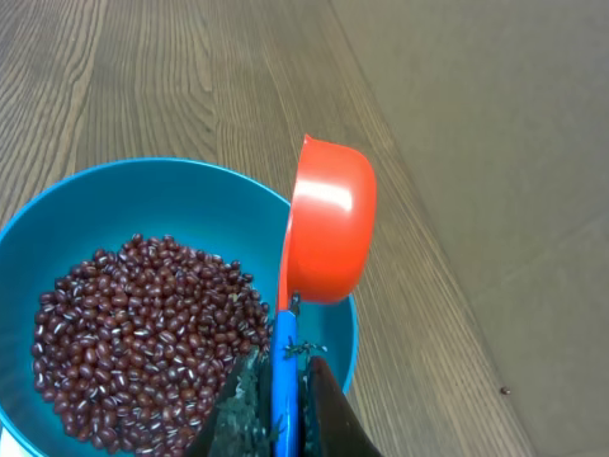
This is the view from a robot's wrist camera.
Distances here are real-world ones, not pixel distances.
<question>dist the spot at pixel (109, 315) to the spot at pixel (184, 29)?</question>
<answer>43.8 centimetres.</answer>
<question>What's the spatial distance between the spot at pixel (401, 276) and the spot at pixel (111, 399)?</question>
<answer>28.8 centimetres.</answer>
<question>Which is the far one, the spot at pixel (109, 315) or the spot at pixel (401, 276)?</question>
<answer>The spot at pixel (401, 276).</answer>
